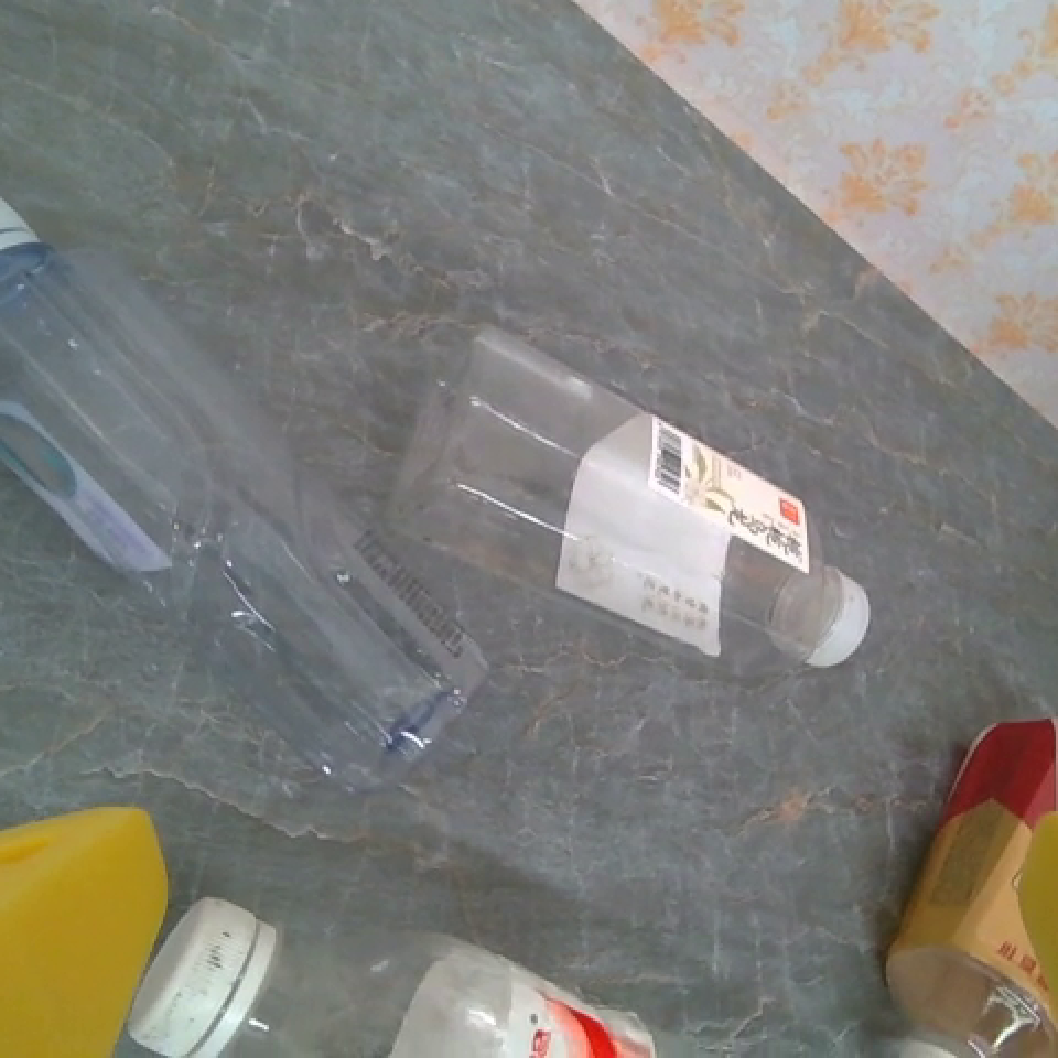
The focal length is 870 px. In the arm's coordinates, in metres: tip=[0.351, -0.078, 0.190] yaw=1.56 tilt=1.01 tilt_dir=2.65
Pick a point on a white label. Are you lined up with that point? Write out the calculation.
White label: at (5, 424)
Spot straight below the gripper: (199, 879)
Offset right in the picture ≈ -0.068 m
Offset up in the picture ≈ 0.103 m
Picture right, in the arm's axes = (cos(yaw), sin(yaw)) = (cos(1.56), sin(1.56)) = (0.011, 1.000)
Picture up, in the arm's axes = (-sin(yaw), cos(yaw)) = (-1.000, 0.011)
Move = offset right · picture right + offset up · picture up = -0.068 · (0.011, 1.000) + 0.103 · (-1.000, 0.011) = (-0.104, -0.067) m
Target = tip + move = (0.351, -0.078) + (-0.104, -0.067) = (0.247, -0.145) m
Distance to move = √((-0.104)² + (-0.067)²) = 0.124 m
Lined up (within 0.02 m)? 0.124 ≥ 0.02, so no
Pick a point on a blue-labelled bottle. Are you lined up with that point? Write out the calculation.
Blue-labelled bottle: at (133, 435)
Spot straight below the gripper: (199, 879)
Offset right in the picture ≈ -0.042 m
Offset up in the picture ≈ 0.099 m
Picture right, in the arm's axes = (cos(yaw), sin(yaw)) = (cos(1.56), sin(1.56)) = (0.011, 1.000)
Picture up, in the arm's axes = (-sin(yaw), cos(yaw)) = (-1.000, 0.011)
Move = offset right · picture right + offset up · picture up = -0.042 · (0.011, 1.000) + 0.099 · (-1.000, 0.011) = (-0.099, -0.041) m
Target = tip + move = (0.351, -0.078) + (-0.099, -0.041) = (0.252, -0.119) m
Distance to move = √((-0.099)² + (-0.041)²) = 0.107 m
Lined up (within 0.02 m)? 0.107 ≥ 0.02, so no
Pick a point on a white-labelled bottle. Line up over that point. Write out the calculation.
White-labelled bottle: at (538, 474)
Spot straight below the gripper: (199, 879)
Offset right in the picture ≈ 0.072 m
Offset up in the picture ≈ 0.120 m
Picture right, in the arm's axes = (cos(yaw), sin(yaw)) = (cos(1.56), sin(1.56)) = (0.011, 1.000)
Picture up, in the arm's axes = (-sin(yaw), cos(yaw)) = (-1.000, 0.011)
Move = offset right · picture right + offset up · picture up = 0.072 · (0.011, 1.000) + 0.120 · (-1.000, 0.011) = (-0.119, 0.073) m
Target = tip + move = (0.351, -0.078) + (-0.119, 0.073) = (0.232, -0.005) m
Distance to move = √((-0.119)² + 0.073²) = 0.140 m
Already lined up (within 0.02 m)? 0.140 ≥ 0.02, so no
